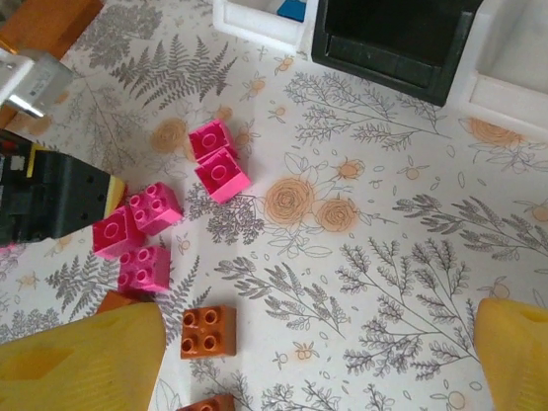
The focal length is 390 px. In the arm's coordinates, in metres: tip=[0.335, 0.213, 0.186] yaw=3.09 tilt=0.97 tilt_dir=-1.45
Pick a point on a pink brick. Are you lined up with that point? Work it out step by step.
Pink brick: at (155, 207)
Where the gripper would land, going straight down: (385, 361)
Gap right in the image ≈ -0.170 m
Gap up in the image ≈ 0.115 m
Image right, in the arm's axes = (cos(yaw), sin(yaw)) = (cos(3.09), sin(3.09)) = (-0.999, 0.052)
Image up, in the arm's axes = (-sin(yaw), cos(yaw)) = (-0.052, -0.999)
Move = gap right × image right + gap up × image up = -0.170 × (-0.999, 0.052) + 0.115 × (-0.052, -0.999) = (0.164, -0.124) m
Goal = tip + move = (0.335, 0.213) + (0.164, -0.124) = (0.499, 0.089) m
Length of the move = √(0.164² + (-0.124)²) = 0.206 m
Lined up (within 0.02 m)? 0.206 ≥ 0.02, so no
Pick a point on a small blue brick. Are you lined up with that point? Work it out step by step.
Small blue brick: at (293, 8)
Where the gripper would land, going straight down: (385, 361)
Gap right in the image ≈ -0.049 m
Gap up in the image ≈ 0.291 m
Image right, in the arm's axes = (cos(yaw), sin(yaw)) = (cos(3.09), sin(3.09)) = (-0.999, 0.052)
Image up, in the arm's axes = (-sin(yaw), cos(yaw)) = (-0.052, -0.999)
Move = gap right × image right + gap up × image up = -0.049 × (-0.999, 0.052) + 0.291 × (-0.052, -0.999) = (0.034, -0.293) m
Goal = tip + move = (0.335, 0.213) + (0.034, -0.293) = (0.369, -0.080) m
Length of the move = √(0.034² + (-0.293)²) = 0.295 m
Lined up (within 0.02 m)? 0.295 ≥ 0.02, so no
